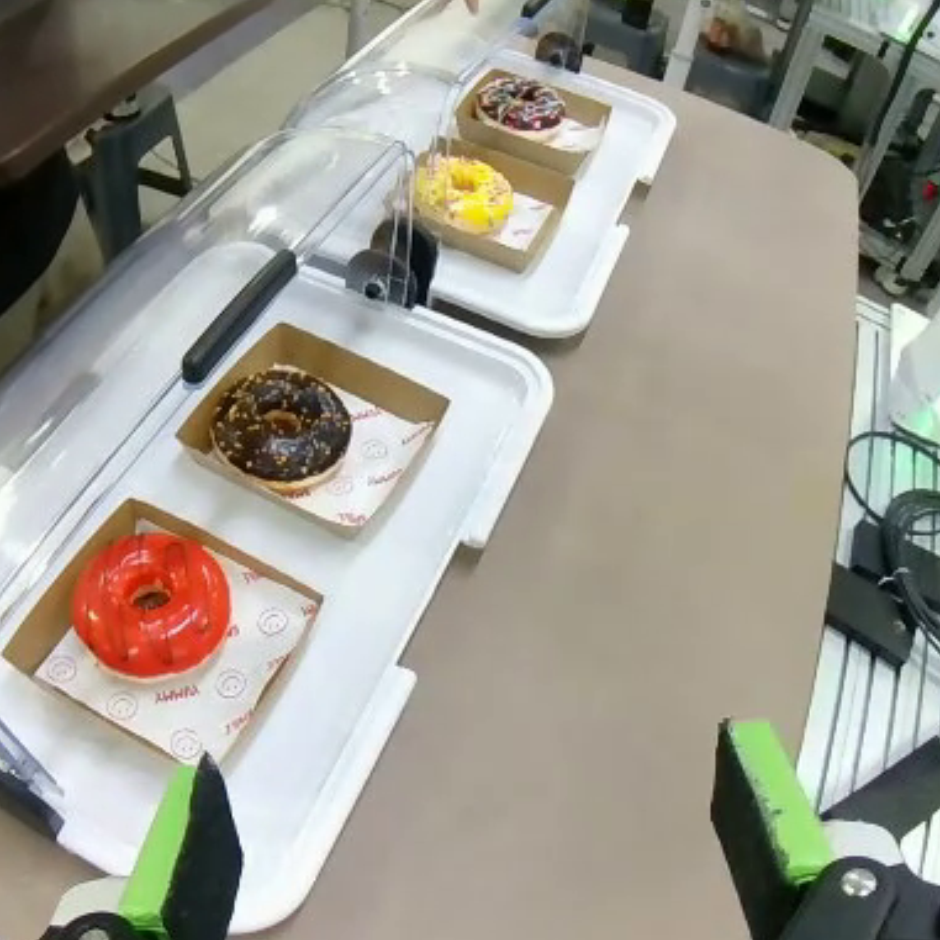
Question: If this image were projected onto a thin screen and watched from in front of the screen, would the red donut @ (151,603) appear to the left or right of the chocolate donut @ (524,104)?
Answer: left

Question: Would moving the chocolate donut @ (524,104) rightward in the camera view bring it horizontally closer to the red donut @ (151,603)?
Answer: no

